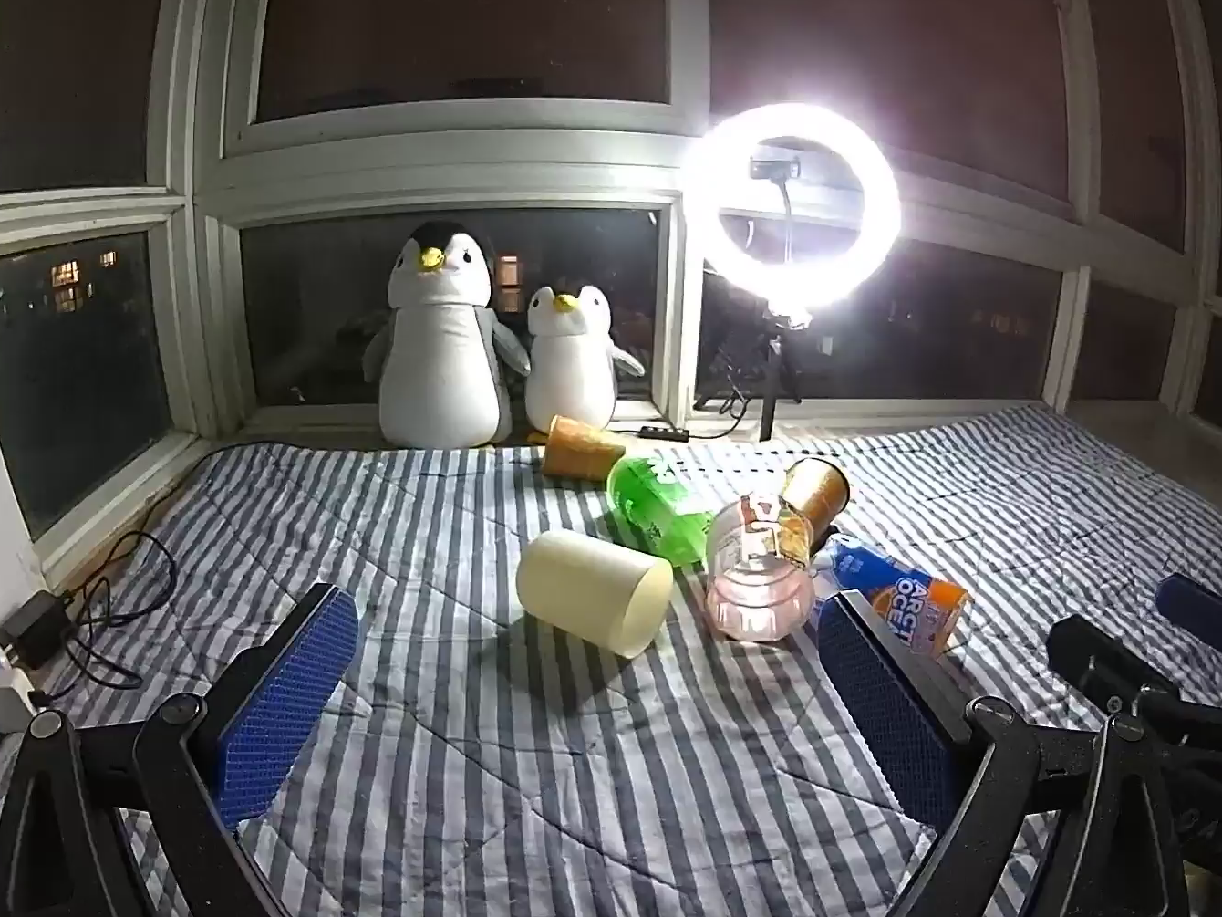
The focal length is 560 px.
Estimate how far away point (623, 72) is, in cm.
67.9
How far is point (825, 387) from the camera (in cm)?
91.9
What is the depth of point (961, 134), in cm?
74.0
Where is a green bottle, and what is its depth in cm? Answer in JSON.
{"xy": [648, 494], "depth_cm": 51.5}
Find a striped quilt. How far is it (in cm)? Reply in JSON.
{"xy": [688, 812], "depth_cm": 26.0}
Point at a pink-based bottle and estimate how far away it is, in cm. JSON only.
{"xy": [760, 593], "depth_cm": 38.4}
